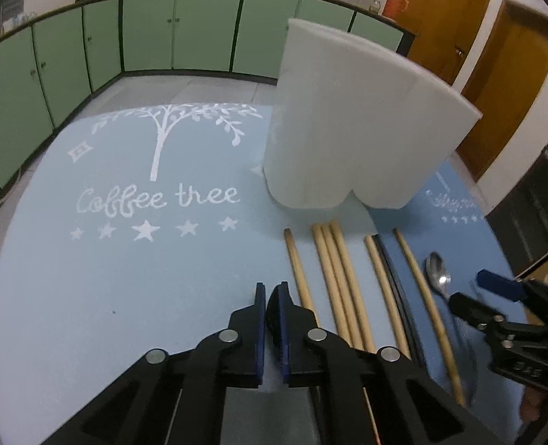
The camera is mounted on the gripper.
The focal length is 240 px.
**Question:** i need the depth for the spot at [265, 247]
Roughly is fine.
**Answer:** 0.15 metres

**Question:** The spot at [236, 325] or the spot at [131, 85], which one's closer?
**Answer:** the spot at [236, 325]

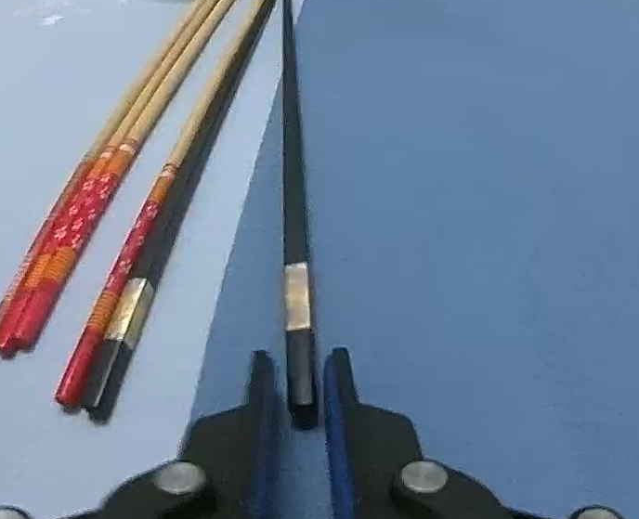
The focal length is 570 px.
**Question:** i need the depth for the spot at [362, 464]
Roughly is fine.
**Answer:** 0.08 metres

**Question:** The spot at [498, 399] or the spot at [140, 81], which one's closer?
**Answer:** the spot at [498, 399]

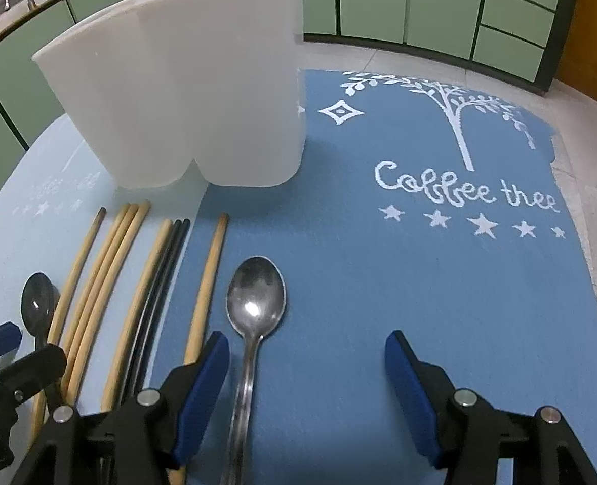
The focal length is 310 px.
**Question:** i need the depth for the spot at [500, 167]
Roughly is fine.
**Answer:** 0.18 metres

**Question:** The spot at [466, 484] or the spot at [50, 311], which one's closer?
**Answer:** the spot at [466, 484]

